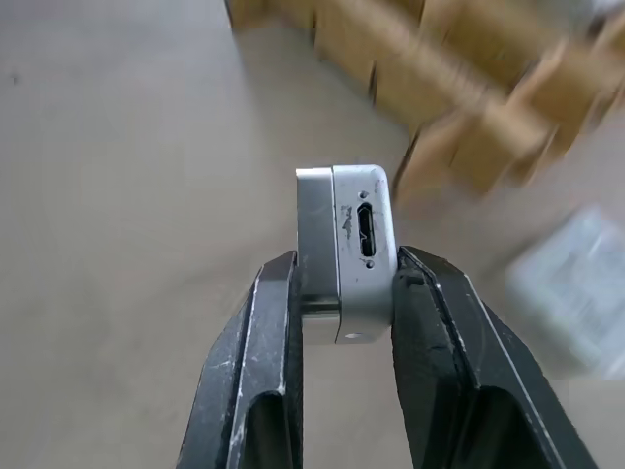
closer to camera (the spot at pixel (269, 376) vs the cardboard divider tray at (443, 77)) ... the spot at pixel (269, 376)
depth reading for the spot at pixel (130, 417) ... 131 millimeters
distance to the spot at pixel (571, 336) minus distance to the spot at pixel (270, 290) ... 43 millimeters
the spot at pixel (370, 183) vs the spot at pixel (588, 53) nearer camera ... the spot at pixel (370, 183)
lens-to-spot at pixel (226, 85) distance ... 200 millimeters
measured distance the cardboard divider tray at (443, 77) to the spot at pixel (270, 290) ... 109 millimeters
Euclidean the spot at pixel (588, 53)–the spot at pixel (269, 376) ... 166 millimeters
